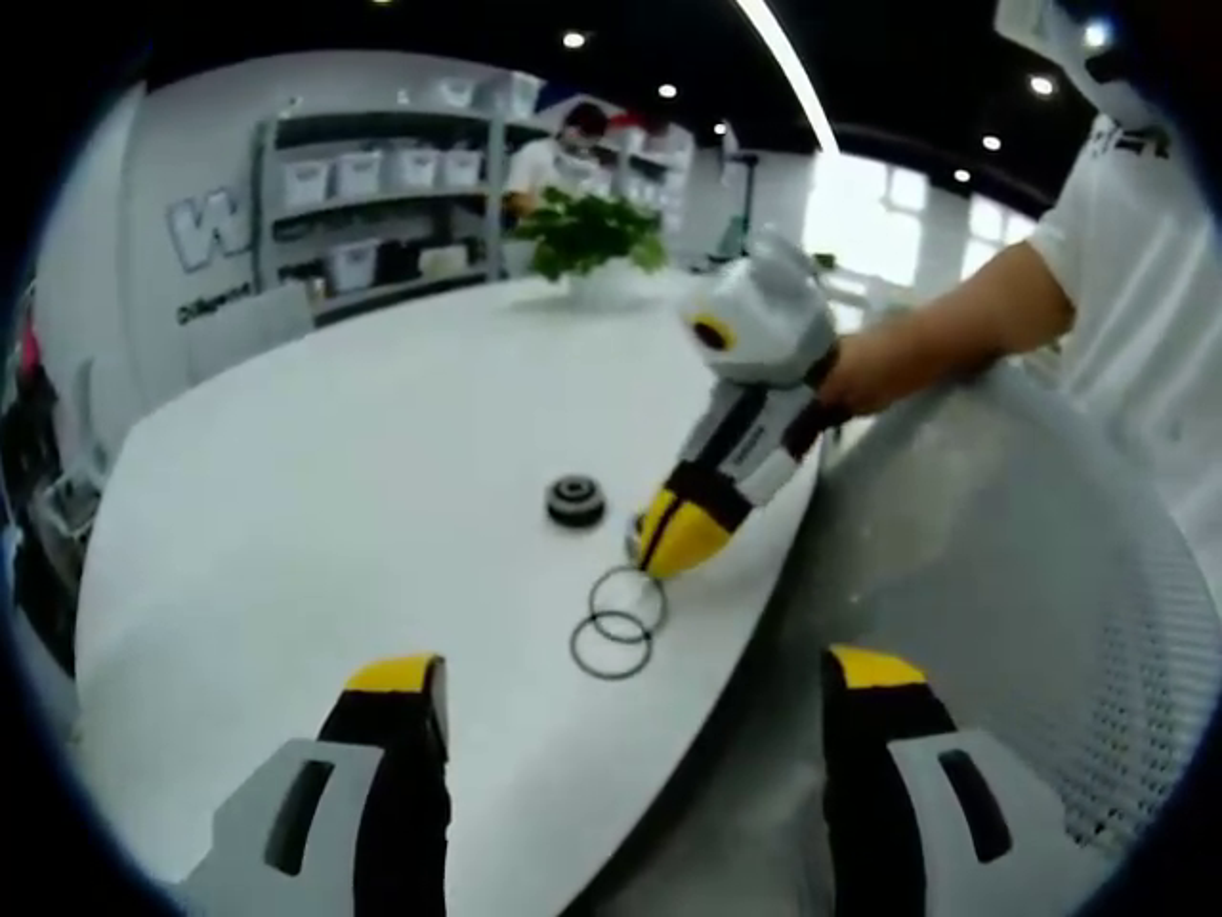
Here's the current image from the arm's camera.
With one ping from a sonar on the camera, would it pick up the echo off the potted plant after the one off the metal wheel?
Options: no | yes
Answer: yes
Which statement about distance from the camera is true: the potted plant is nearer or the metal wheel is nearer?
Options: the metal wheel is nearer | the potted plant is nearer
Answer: the metal wheel is nearer
